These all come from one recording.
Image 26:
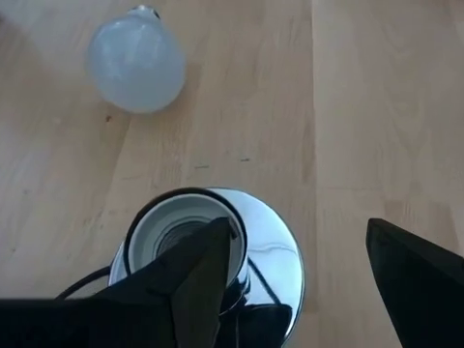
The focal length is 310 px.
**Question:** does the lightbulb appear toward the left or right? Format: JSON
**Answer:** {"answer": "left"}

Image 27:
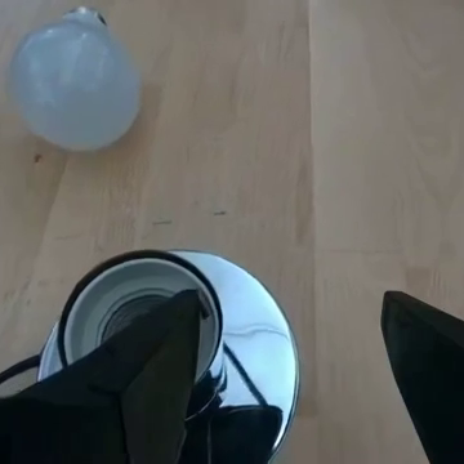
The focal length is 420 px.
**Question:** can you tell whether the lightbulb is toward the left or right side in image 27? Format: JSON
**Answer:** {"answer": "left"}

